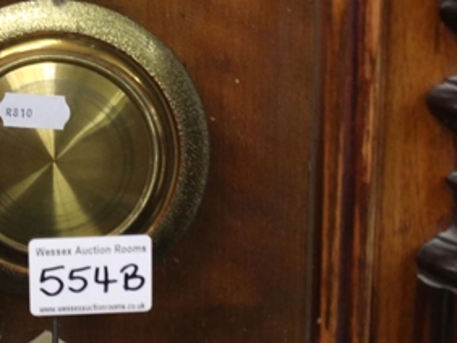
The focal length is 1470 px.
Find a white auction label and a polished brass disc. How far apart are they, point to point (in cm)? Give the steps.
White auction label: pixel (89, 275), depth ≈ 55.1 cm
Polished brass disc: pixel (65, 165), depth ≈ 54.6 cm
Offset in the image plane ≈ 4.2 cm
Depth offset = 55.1 - 54.6 = 0.5 cm
Straight-line distance = √(offset in the image plane² + depth offset²) = √(4.2² + 0.5²) = 4.2 cm
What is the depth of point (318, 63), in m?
0.557
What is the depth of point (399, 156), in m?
0.556
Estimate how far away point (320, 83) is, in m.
0.558
